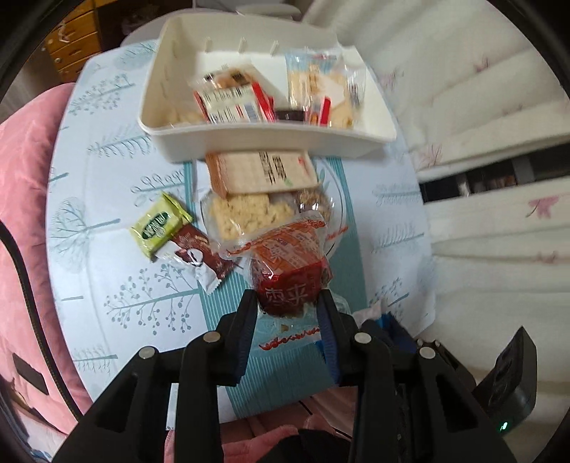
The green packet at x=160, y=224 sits 211 millimetres from the camera.
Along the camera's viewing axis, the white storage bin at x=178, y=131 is 163 millimetres out.
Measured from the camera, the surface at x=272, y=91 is 253 millimetres away.
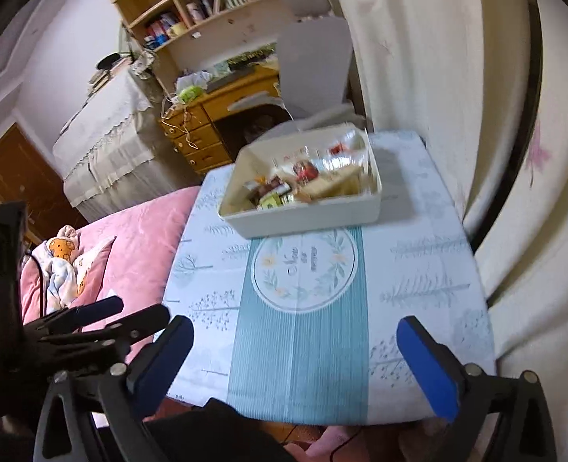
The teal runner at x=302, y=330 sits 367 millimetres from the camera.
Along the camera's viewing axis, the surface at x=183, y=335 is 98 millimetres out.
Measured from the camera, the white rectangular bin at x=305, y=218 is 441 millimetres away.
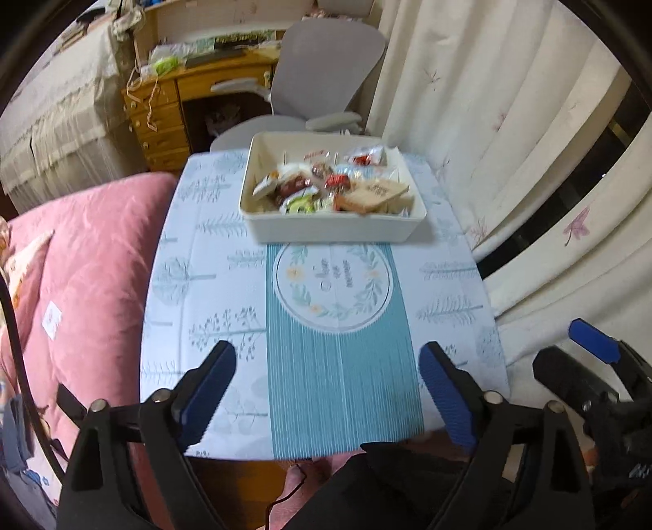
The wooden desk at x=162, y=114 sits 948 millimetres from the camera.
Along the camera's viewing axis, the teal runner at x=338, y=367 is 356 millimetres out.
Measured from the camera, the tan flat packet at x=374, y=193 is 411 millimetres away.
